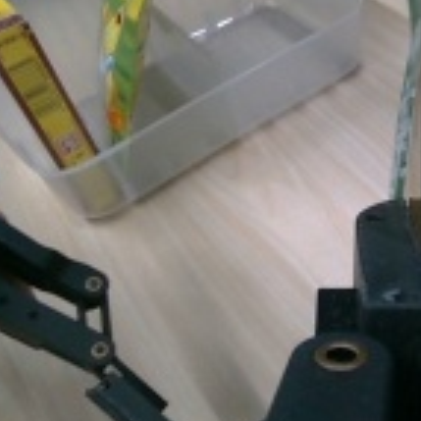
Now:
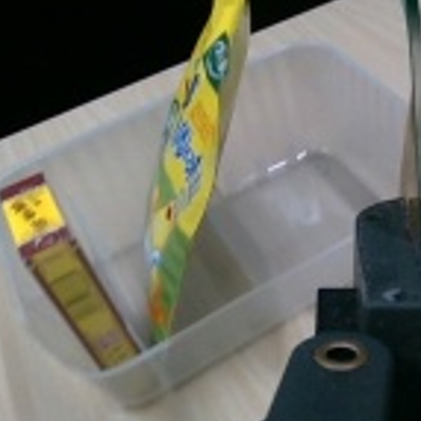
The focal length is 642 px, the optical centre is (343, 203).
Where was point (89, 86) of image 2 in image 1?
hidden
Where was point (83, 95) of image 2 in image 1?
hidden
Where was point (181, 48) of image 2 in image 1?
out of view
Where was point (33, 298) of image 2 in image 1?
out of view
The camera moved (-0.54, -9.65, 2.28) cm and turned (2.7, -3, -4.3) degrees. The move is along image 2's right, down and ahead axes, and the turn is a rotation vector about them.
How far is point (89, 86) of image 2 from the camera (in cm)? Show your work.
Same point in image 1: hidden, so can't triangulate
Depth by eye: about 105.6 cm
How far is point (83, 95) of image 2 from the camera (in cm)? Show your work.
Same point in image 1: hidden, so can't triangulate
Depth by eye: about 106.0 cm
